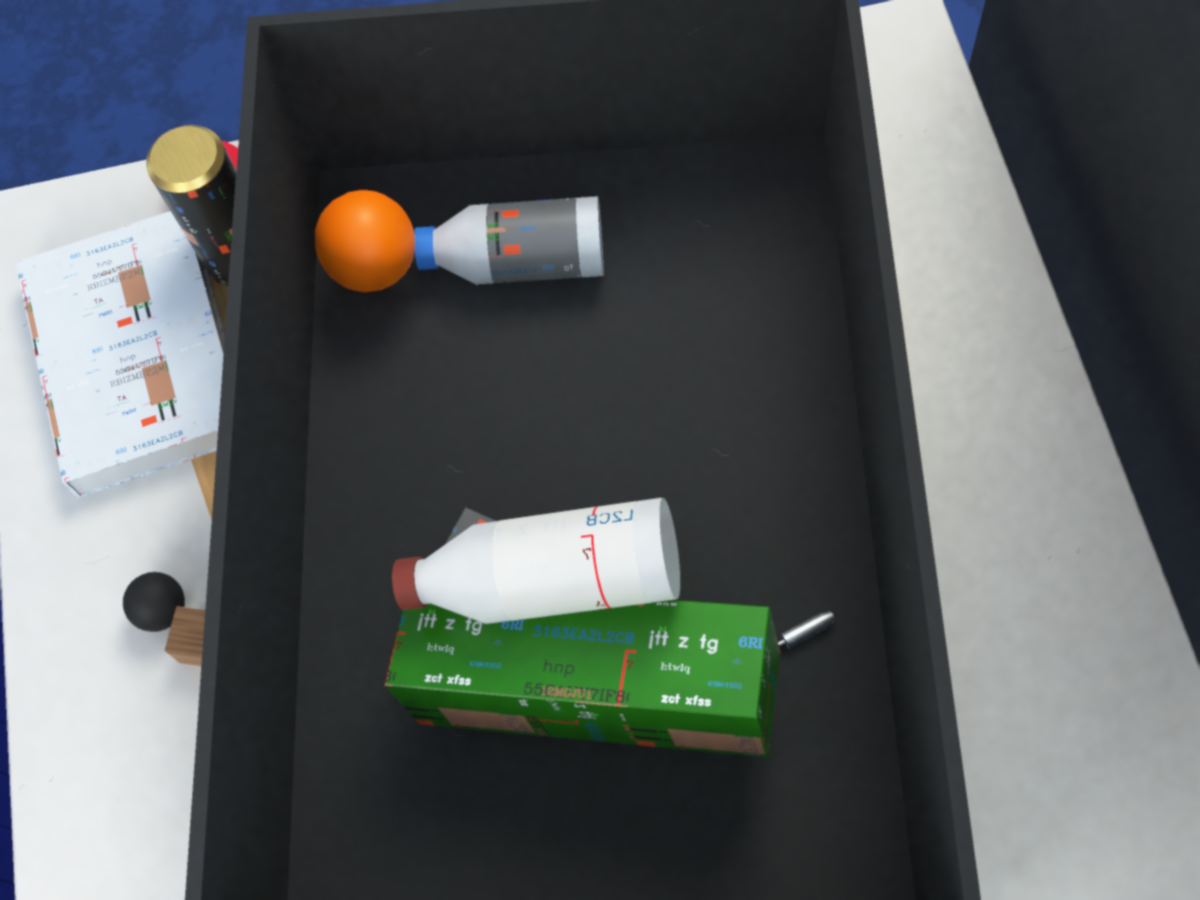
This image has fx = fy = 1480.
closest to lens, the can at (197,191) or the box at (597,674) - The box
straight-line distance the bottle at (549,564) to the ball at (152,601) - 11.7 inches
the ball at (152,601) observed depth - 37.8 inches
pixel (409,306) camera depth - 42.4 inches
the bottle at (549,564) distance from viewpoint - 32.4 inches
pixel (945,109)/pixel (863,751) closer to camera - Pixel (863,751)
